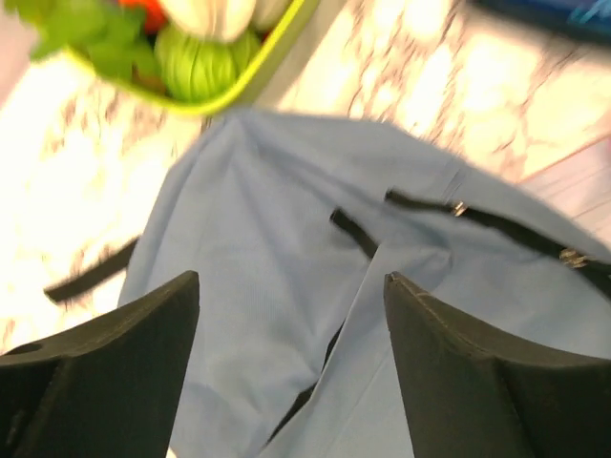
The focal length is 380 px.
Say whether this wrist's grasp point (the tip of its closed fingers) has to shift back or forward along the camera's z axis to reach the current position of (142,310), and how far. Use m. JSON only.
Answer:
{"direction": "back", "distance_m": 0.047}

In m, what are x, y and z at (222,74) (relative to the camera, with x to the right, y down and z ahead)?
(-0.075, -0.140, 0.328)

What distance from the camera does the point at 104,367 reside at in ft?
0.260

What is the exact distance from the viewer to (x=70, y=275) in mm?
434

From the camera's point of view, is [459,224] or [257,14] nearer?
[459,224]

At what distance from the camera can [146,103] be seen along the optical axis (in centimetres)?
43.1

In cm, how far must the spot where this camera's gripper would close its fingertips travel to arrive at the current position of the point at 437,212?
14.1

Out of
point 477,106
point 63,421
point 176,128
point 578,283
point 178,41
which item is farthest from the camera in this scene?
point 176,128

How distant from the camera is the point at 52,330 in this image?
434 mm

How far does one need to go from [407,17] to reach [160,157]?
307 millimetres

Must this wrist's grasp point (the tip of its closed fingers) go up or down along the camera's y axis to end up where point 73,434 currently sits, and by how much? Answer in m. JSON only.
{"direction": "down", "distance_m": 0.019}

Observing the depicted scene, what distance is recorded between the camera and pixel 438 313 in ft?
0.327

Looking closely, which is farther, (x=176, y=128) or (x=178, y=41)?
(x=176, y=128)

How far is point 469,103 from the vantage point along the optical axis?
37.3cm

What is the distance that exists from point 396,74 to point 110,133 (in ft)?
1.089

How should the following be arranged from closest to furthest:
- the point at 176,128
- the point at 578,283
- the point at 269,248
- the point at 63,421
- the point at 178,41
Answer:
the point at 63,421 → the point at 578,283 → the point at 269,248 → the point at 178,41 → the point at 176,128

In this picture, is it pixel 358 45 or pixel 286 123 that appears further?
pixel 358 45

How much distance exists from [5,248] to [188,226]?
296 millimetres

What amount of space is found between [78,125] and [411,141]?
392 millimetres

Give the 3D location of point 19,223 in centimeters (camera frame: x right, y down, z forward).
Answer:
(-35.0, -1.2, 44.9)

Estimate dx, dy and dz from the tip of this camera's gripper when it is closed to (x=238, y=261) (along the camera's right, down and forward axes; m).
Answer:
(-0.048, 0.004, 0.145)

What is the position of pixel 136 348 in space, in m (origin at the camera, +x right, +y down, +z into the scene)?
(-0.043, 0.029, 0.093)

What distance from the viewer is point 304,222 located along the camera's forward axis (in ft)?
0.921

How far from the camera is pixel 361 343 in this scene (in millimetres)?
257

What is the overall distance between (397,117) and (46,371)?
0.377 meters

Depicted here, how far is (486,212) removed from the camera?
24.1 centimetres

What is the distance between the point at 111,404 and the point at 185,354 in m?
0.049
